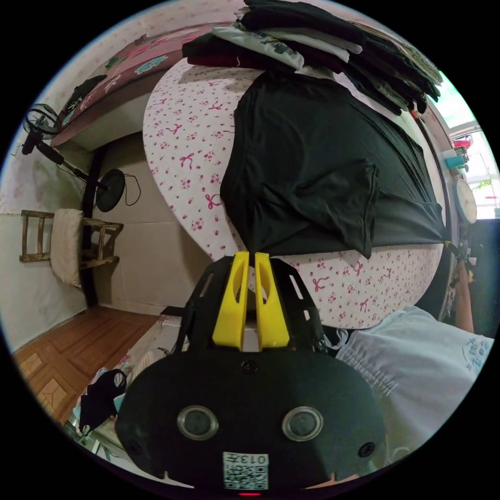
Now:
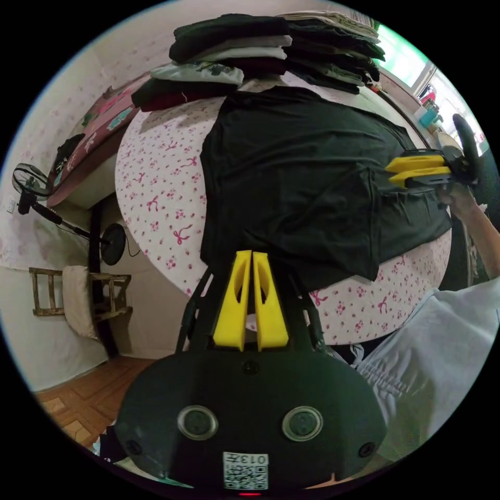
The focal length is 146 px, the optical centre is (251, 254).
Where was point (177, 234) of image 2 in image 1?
[209, 198]
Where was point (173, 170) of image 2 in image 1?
[214, 131]
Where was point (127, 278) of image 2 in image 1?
[119, 227]
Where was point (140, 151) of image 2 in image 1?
[179, 101]
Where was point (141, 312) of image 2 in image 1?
[127, 262]
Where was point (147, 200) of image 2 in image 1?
[181, 154]
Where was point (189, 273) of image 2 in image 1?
[214, 238]
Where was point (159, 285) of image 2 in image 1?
[151, 239]
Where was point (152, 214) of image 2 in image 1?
[185, 171]
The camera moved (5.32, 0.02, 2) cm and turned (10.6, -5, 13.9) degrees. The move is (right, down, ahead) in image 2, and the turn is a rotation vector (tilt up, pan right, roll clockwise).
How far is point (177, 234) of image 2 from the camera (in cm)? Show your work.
In image 1: (209, 198)
Lens distortion: too large to triangulate
Depth by eye ≈ 20.3 cm
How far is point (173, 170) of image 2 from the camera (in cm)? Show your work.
In image 1: (214, 131)
Lens distortion: too large to triangulate
Depth by eye ≈ 21.8 cm
